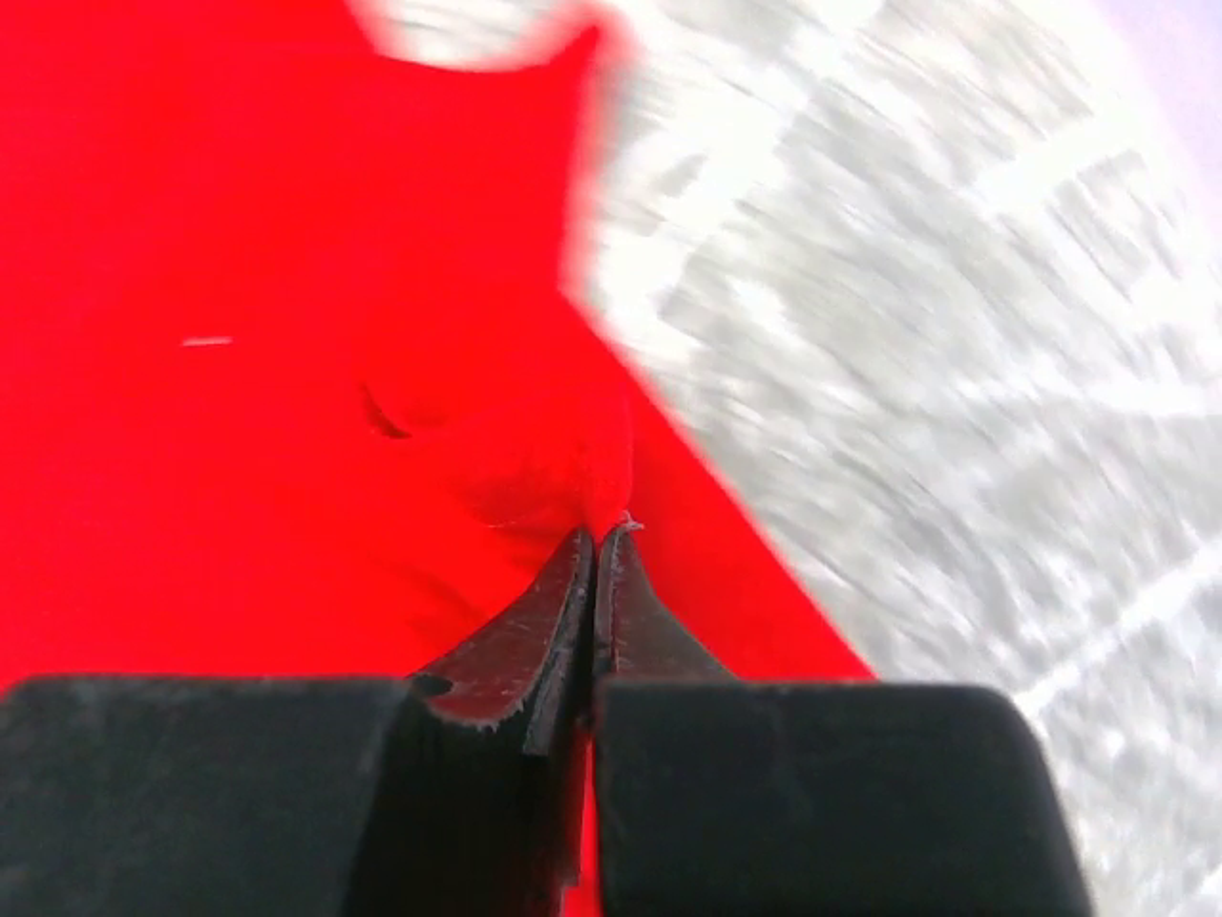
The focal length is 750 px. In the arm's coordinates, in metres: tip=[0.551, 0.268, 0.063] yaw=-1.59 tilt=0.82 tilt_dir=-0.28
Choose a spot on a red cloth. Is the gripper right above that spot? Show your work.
Red cloth: at (312, 405)
Going straight down, the gripper lands at: (578, 528)
Error right in the image ≈ -0.058 m
Error up in the image ≈ 0.028 m
Image right, in the arm's axes = (cos(yaw), sin(yaw)) = (cos(-1.59), sin(-1.59)) = (-0.019, -1.000)
Image up, in the arm's axes = (-sin(yaw), cos(yaw)) = (1.000, -0.019)
Move = error right × image right + error up × image up = -0.058 × (-0.019, -1.000) + 0.028 × (1.000, -0.019) = (0.029, 0.057) m
Target = tip + move = (0.551, 0.268) + (0.029, 0.057) = (0.580, 0.325) m
Length of the move = √(0.029² + 0.057²) = 0.064 m
Lined up (within 0.02 m)? 0.064 ≥ 0.02, so no
